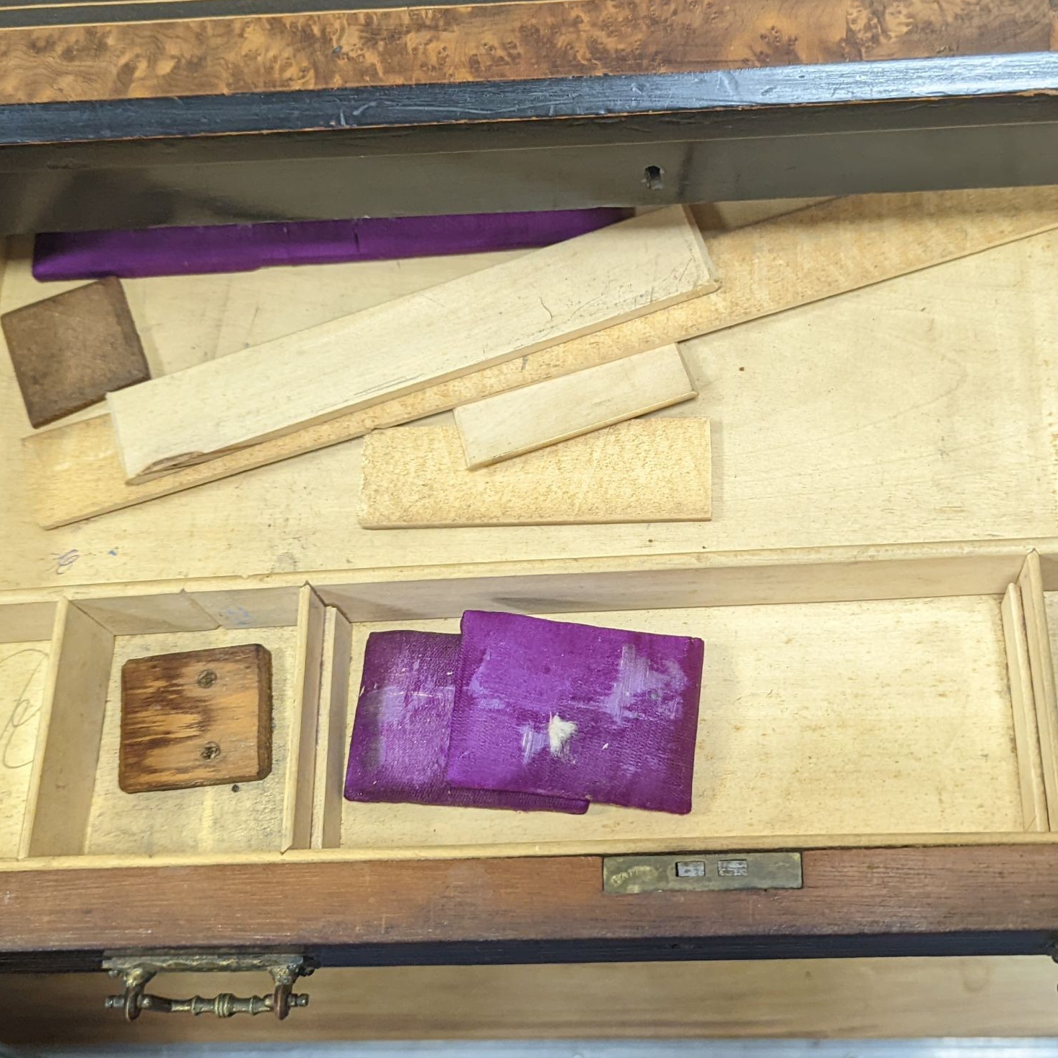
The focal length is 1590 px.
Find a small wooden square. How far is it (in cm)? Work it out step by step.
Position in the image: (197, 718)
Opposite edges: (117, 768), (270, 679)
Apparent span = √((270 − 117)² + (768 − 679)²) = 177 px
True span ≈ 6.8 cm
Distance = focal length × true span / apparent span = 1590 × 6.8 / 177 = 61.1 cm
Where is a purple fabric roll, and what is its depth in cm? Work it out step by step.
Position in the image: (305, 242)
Opposite edges: (32, 259), (630, 216)
Apparent span = √((630 − 32)² + (259 − 216)²) = 600 px
True span ≈ 25.5 cm
Distance = focal length × true span / apparent span = 1590 × 25.5 / 600 = 67.6 cm
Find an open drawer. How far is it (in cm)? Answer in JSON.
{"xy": [872, 601], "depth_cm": 62.6}
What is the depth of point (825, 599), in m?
0.62
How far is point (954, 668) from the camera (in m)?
0.61
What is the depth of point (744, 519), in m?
0.64
